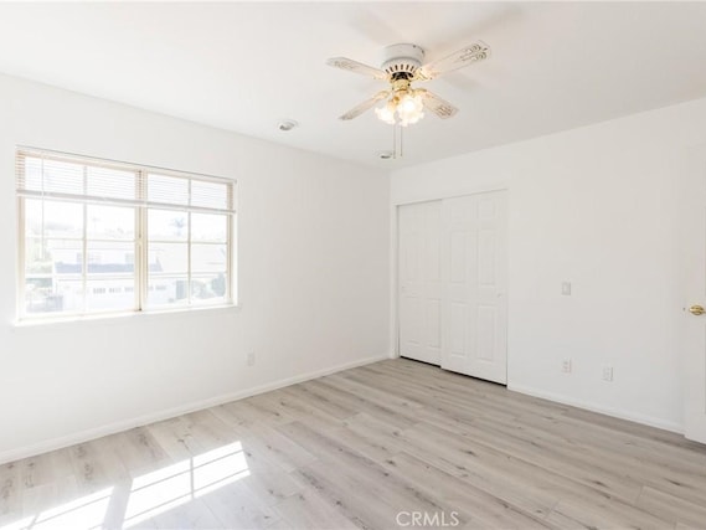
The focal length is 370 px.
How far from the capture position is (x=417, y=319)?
4904mm

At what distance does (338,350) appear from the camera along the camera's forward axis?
448 cm

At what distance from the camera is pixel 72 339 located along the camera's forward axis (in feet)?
8.86

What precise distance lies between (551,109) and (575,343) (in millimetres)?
2056

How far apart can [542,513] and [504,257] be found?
252cm

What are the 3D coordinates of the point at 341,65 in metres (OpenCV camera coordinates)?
(-0.05, -0.98, 1.82)

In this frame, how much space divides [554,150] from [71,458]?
4610 mm

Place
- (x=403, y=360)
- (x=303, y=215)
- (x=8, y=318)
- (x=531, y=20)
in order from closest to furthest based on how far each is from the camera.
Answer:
(x=531, y=20) < (x=8, y=318) < (x=303, y=215) < (x=403, y=360)

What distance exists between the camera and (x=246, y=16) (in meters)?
1.86

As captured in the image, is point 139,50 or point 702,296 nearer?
point 139,50

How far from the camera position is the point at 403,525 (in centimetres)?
189

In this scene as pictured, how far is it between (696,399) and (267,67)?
373cm

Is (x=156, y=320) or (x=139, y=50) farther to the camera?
(x=156, y=320)

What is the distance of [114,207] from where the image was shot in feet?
9.75

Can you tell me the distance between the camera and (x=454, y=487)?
7.20 feet

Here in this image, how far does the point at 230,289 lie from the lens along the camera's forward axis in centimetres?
364

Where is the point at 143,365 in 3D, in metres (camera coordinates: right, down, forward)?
(-1.71, 0.82, 3.03)

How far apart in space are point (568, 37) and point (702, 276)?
1.99 metres

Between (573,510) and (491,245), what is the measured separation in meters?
2.62

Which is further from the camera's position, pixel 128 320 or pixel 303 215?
pixel 303 215

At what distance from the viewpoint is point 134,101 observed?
112 inches

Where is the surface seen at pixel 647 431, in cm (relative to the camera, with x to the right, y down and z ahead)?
(229, 130, 291)

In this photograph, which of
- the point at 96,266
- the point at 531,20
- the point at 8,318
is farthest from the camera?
the point at 96,266
